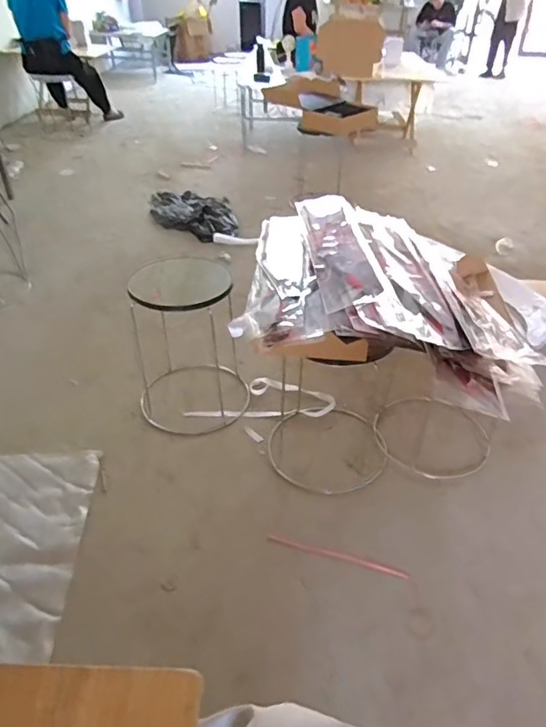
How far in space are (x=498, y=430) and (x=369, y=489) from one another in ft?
1.58

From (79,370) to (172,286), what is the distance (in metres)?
0.47

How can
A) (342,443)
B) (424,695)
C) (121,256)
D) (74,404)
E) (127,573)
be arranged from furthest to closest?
(121,256) > (74,404) > (342,443) > (127,573) > (424,695)

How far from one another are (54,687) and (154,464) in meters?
0.93

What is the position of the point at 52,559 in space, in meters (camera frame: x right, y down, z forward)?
(-0.539, 0.483, 1.277)

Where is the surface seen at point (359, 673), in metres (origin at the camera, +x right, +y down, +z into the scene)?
(0.180, 0.640, 1.031)

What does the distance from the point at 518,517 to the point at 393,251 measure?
79.9 cm

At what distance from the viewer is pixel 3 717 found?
53.1 cm

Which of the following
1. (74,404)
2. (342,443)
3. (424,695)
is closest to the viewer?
(424,695)

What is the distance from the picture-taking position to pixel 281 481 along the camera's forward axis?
1.47 metres

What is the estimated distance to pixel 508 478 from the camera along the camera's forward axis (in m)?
1.44

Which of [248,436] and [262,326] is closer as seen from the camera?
[262,326]

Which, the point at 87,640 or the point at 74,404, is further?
the point at 74,404

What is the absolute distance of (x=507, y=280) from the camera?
2.09m

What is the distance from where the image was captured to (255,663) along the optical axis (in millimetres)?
1110

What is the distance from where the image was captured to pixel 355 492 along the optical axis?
140.5cm

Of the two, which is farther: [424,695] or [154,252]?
[154,252]

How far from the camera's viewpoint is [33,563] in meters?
1.26

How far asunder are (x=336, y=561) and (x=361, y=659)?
0.22 metres

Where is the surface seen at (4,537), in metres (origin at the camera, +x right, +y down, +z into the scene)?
(-0.679, 0.443, 1.328)

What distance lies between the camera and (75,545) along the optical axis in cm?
130.8

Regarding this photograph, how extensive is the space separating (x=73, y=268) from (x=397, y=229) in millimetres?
1629

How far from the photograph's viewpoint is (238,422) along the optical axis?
5.319 feet
